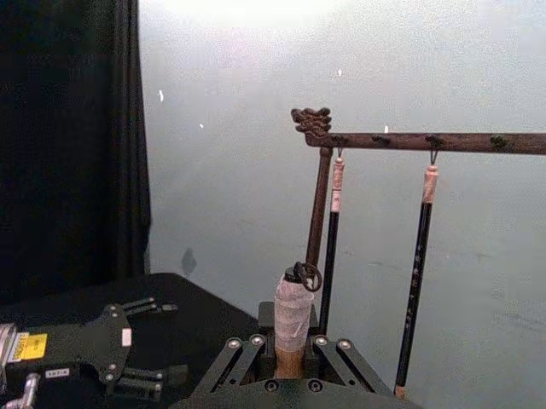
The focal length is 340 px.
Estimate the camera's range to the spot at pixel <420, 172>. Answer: It's 0.421 m away.
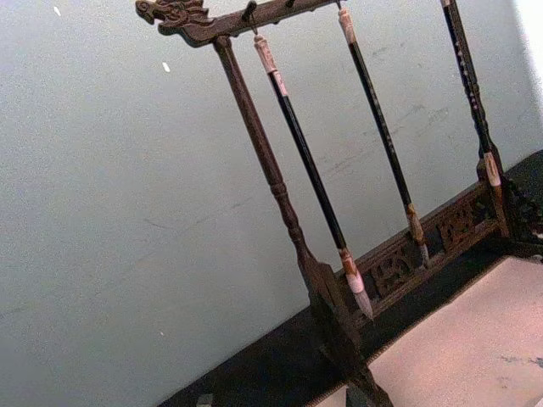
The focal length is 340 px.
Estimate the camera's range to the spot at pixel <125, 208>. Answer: It's 0.369 m away.
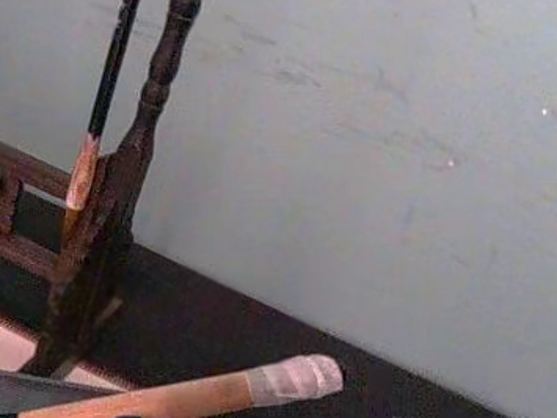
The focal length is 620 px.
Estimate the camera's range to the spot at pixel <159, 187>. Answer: It's 0.472 m away.
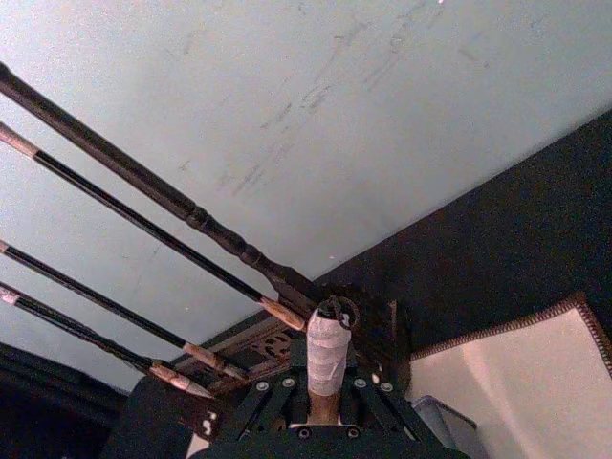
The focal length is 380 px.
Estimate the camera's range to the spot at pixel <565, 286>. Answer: It's 0.241 m away.
